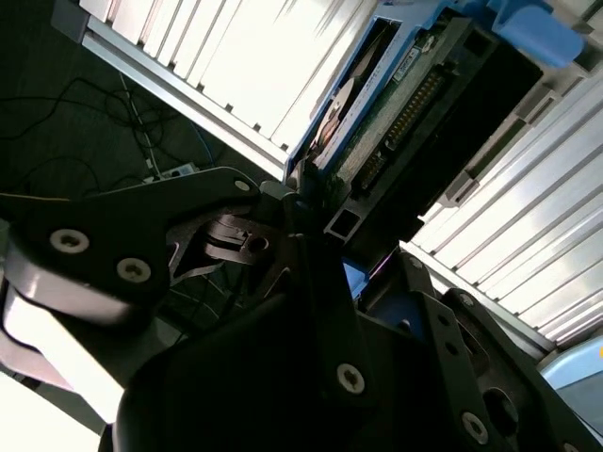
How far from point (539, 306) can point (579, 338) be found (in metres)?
0.083

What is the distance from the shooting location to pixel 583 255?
0.460 meters

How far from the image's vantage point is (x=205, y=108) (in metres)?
0.435

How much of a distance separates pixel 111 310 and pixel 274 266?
45 mm

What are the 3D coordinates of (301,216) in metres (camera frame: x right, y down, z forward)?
(0.000, -0.002, 0.114)

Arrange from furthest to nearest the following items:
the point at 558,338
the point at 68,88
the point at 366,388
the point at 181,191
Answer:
1. the point at 68,88
2. the point at 558,338
3. the point at 181,191
4. the point at 366,388

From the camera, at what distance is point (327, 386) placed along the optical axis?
0.210 ft

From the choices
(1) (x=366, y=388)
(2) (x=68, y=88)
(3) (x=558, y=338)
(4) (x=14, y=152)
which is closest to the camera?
(1) (x=366, y=388)

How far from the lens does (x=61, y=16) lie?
0.401 m

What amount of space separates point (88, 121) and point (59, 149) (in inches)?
6.84

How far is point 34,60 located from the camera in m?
1.234

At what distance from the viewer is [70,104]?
50.82 inches

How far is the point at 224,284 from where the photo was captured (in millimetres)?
1630

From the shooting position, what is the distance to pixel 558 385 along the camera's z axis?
0.527 m

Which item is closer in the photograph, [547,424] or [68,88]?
[547,424]

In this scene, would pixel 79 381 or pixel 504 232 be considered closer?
pixel 79 381

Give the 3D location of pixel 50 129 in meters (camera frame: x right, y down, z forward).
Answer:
(-0.909, -0.344, 1.341)

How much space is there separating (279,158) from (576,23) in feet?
1.056

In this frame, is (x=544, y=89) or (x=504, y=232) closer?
(x=544, y=89)

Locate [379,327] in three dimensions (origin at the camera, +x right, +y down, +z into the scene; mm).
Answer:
(19, 25, 91)

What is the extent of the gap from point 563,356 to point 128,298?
610mm

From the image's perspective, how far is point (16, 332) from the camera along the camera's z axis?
0.074m

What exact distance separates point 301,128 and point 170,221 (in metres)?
0.364
